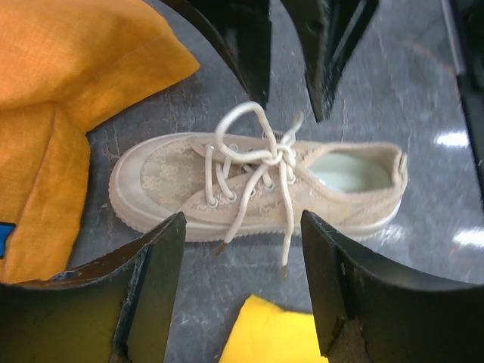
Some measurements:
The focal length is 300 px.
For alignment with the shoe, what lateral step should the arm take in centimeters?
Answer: left by 0.6 cm
